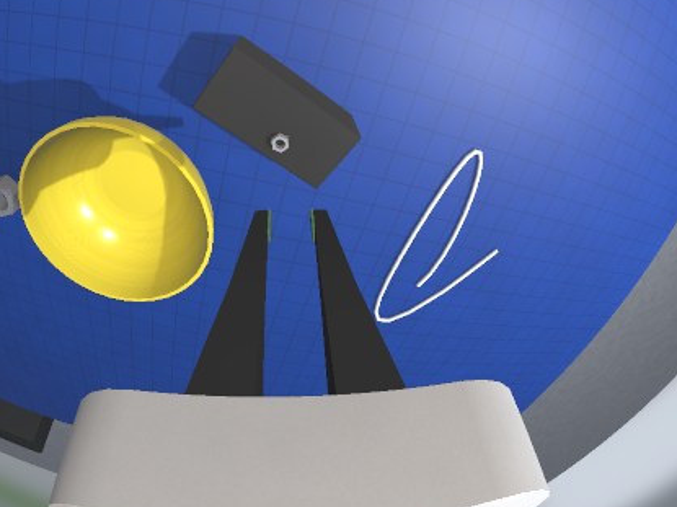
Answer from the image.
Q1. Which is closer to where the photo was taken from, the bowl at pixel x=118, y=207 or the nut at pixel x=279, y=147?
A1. the nut

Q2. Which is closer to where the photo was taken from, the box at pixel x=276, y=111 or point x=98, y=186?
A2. the box at pixel x=276, y=111

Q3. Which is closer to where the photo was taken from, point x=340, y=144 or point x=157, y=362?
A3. point x=340, y=144

